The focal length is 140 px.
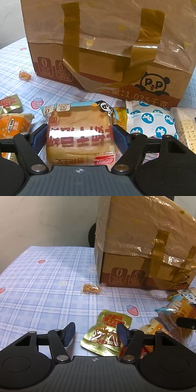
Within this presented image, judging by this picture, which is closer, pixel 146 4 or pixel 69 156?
pixel 69 156

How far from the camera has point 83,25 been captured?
18.0cm

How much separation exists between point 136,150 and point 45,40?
227 millimetres

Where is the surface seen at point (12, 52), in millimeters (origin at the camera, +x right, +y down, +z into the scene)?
(-293, -159, 407)

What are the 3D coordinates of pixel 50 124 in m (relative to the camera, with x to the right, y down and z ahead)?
(-0.044, 0.025, 0.125)

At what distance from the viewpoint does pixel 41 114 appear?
8.42 inches

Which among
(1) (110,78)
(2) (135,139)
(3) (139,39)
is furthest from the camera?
(1) (110,78)

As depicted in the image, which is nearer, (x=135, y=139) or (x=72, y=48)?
(x=135, y=139)

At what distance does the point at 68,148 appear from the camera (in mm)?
111

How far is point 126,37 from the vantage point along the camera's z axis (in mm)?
172

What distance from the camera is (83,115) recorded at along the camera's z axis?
13.5 cm

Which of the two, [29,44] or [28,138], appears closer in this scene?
[28,138]

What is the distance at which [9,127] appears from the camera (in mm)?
149

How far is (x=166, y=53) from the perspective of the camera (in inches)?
6.37

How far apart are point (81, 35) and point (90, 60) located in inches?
1.61

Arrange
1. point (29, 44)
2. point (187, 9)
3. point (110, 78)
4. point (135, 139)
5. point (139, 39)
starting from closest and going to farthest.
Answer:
point (135, 139), point (187, 9), point (139, 39), point (110, 78), point (29, 44)

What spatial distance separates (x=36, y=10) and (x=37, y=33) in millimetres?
44

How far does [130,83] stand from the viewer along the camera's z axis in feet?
0.70

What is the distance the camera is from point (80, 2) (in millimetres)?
158

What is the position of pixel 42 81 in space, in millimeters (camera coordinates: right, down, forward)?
(-117, -35, 279)

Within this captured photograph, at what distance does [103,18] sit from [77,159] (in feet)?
0.55

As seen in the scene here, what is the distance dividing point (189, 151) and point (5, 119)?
0.653 ft

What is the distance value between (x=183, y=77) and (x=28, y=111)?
0.813 ft
